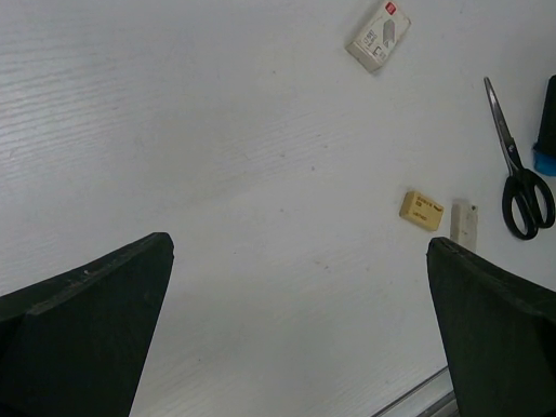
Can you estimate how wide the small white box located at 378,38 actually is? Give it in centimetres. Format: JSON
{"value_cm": 2.8}
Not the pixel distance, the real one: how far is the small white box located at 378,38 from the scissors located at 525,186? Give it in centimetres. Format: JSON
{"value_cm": 20.1}
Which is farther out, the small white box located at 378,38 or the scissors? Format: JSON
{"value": "scissors"}
